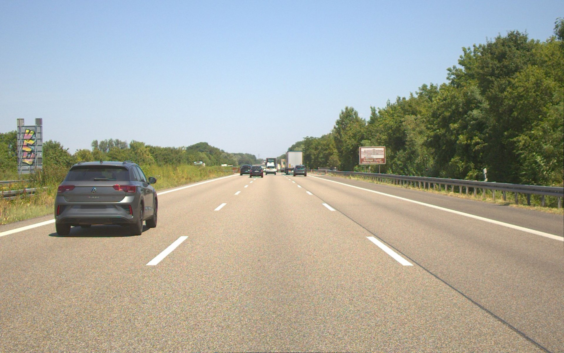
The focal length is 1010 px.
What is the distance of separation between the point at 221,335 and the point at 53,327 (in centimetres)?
166

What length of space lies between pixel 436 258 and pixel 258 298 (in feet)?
18.4

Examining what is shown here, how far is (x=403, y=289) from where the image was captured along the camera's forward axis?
12191mm

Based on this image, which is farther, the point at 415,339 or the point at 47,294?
the point at 47,294

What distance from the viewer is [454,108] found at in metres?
69.8

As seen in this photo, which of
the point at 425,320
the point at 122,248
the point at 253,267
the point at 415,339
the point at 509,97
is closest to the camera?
the point at 415,339

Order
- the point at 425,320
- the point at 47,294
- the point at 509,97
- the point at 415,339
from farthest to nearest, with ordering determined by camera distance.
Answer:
the point at 509,97 > the point at 47,294 > the point at 425,320 > the point at 415,339

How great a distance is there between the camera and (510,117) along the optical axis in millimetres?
56110

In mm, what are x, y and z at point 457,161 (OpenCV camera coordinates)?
(13555, -904, 76939)

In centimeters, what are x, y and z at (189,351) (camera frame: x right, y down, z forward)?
(-74, 143, 816)

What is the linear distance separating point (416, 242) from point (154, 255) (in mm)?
5387

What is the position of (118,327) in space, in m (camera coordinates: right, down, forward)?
(-1.50, 1.42, 9.31)

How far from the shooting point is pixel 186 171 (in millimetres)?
74611

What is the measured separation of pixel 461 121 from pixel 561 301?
185 ft

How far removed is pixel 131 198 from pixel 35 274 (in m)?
5.29

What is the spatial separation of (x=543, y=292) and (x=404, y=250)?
219 inches

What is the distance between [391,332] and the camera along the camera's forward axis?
9.20 meters

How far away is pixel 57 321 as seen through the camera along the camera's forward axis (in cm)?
960

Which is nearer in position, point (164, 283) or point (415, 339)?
point (415, 339)

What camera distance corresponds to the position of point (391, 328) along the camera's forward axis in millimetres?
9266

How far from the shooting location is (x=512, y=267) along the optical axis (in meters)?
14.7

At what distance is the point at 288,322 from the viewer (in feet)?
31.8
